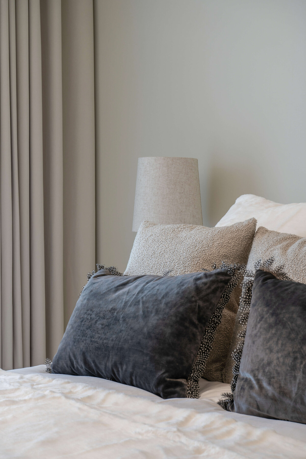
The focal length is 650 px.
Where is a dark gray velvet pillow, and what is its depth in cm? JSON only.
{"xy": [142, 331], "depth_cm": 168.2}
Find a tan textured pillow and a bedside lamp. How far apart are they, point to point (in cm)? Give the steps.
Tan textured pillow: at (195, 258), depth ≈ 189.7 cm
Bedside lamp: at (167, 191), depth ≈ 270.0 cm
Difference across the image ≈ 25.0 cm
Depth difference = 270.0 - 189.7 = 80.3 cm
Distance = √(difference across the image² + depth difference²) = √(25.0² + 80.3²) = 84.1 cm
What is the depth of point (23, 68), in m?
3.27
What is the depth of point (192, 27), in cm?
289.7
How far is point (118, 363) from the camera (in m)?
1.69
